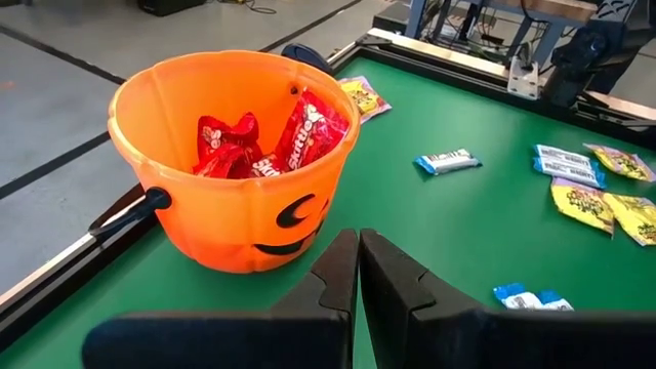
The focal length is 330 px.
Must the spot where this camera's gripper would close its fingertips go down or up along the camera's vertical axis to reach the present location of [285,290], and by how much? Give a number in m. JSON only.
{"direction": "down", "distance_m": 0.070}

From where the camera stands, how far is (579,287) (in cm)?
32.1

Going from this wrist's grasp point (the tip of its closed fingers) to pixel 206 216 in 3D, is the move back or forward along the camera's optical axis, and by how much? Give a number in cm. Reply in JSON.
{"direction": "forward", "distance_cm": 9.8}

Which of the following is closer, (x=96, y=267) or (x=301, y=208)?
(x=301, y=208)

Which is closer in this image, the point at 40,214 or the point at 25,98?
the point at 40,214

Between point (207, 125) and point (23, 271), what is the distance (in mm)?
1308

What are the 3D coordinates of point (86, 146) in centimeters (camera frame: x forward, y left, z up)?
(164.3, 121.7, 20.7)

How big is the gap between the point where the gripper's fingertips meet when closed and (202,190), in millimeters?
113

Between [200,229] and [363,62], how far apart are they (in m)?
0.520

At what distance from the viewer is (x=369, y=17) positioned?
3.516m

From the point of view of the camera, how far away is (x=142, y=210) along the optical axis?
21.0 cm

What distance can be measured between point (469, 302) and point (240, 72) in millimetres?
303

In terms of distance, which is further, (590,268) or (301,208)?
(590,268)

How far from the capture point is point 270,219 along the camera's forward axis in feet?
0.715

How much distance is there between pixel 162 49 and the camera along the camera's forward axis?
2504mm

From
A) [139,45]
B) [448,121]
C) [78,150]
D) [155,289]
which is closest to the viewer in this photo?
[155,289]

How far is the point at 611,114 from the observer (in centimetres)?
56.4

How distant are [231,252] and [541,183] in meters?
0.399

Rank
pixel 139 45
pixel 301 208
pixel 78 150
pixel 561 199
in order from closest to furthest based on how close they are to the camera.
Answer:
pixel 301 208
pixel 561 199
pixel 78 150
pixel 139 45

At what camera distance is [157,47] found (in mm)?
2522

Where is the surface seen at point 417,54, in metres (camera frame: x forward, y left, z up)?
(0.665, -0.176, 0.267)

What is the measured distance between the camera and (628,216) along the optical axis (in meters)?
0.394

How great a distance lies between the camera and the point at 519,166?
0.453 metres

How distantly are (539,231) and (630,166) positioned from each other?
0.750 ft

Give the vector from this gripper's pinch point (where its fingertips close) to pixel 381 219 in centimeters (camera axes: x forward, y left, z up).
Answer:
(24.7, -4.5, -1.6)

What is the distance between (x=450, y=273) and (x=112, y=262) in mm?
307

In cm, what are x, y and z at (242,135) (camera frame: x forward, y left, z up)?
(33.3, 8.8, 5.2)
